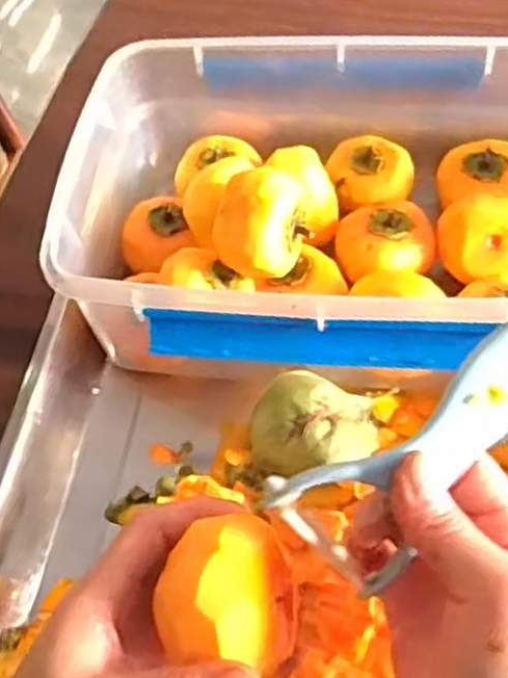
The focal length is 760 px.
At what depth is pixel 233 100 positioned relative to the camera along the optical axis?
536 mm

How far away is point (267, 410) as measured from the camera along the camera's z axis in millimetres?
424

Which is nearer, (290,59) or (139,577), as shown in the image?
(139,577)

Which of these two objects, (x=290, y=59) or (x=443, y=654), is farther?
(x=290, y=59)

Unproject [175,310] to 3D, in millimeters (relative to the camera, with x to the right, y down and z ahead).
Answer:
(-41, -15, 399)

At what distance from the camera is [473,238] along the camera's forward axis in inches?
18.28

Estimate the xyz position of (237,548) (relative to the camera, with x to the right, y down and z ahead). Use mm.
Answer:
(-6, 74, 270)

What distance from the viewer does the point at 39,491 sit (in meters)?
0.426

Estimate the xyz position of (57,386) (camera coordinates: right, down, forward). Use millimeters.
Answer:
(-116, 28, 449)

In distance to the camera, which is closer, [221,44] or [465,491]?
[465,491]

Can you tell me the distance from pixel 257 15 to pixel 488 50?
29.7 centimetres

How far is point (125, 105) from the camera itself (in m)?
0.519

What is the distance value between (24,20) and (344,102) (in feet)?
7.678

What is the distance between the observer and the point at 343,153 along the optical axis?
0.520 metres

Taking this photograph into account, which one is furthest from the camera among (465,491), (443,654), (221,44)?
(221,44)

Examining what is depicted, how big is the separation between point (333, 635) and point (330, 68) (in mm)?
353

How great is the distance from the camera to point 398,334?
0.387 meters

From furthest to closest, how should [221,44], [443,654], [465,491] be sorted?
[221,44]
[465,491]
[443,654]

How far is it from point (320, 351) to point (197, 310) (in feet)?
0.223

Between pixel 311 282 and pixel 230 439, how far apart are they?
4.15 inches

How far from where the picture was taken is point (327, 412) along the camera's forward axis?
42.3cm

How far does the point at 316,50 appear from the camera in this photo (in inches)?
19.58

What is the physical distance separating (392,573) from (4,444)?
227 mm
